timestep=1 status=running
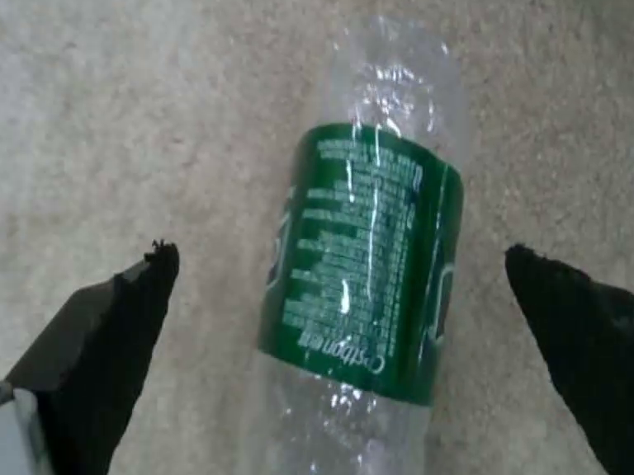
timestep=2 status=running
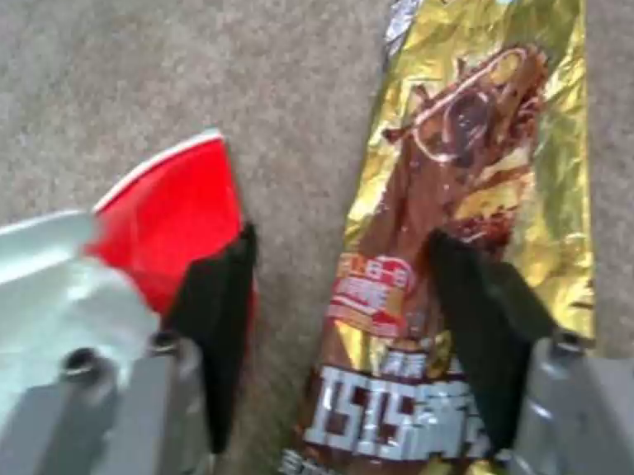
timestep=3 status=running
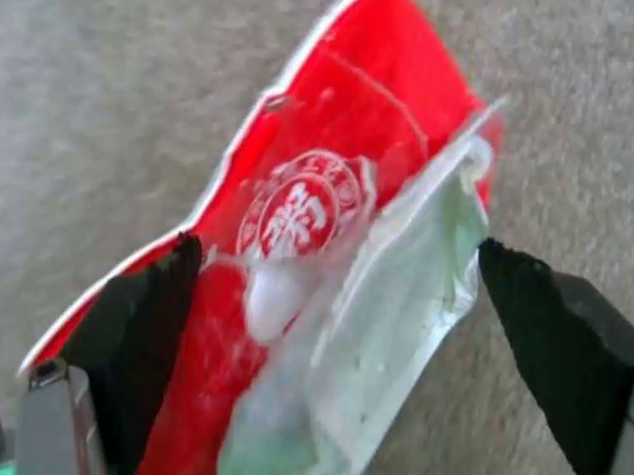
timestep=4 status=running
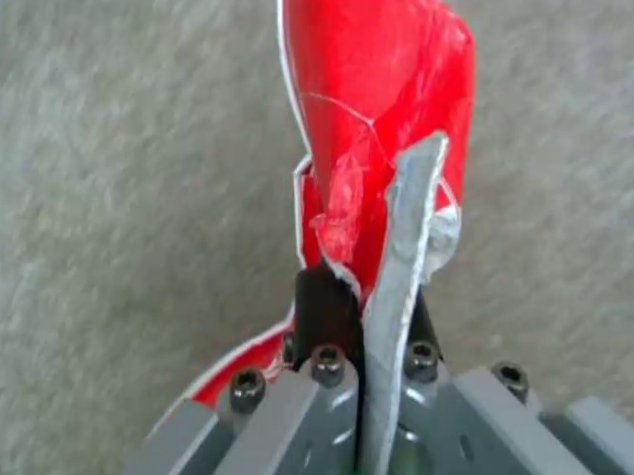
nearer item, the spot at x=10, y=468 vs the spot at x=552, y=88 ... the spot at x=10, y=468
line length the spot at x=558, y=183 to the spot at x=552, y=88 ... 4.0 cm
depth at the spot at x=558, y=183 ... 20.1 cm
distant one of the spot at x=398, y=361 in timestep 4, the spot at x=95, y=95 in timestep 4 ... the spot at x=95, y=95 in timestep 4
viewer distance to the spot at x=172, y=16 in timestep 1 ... 21.6 cm
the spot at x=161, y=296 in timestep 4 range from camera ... 17.3 cm
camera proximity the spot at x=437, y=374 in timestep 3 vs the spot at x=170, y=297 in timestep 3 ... the spot at x=170, y=297 in timestep 3
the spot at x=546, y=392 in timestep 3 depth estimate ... 10.1 cm
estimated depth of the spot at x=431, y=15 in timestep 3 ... 17.9 cm
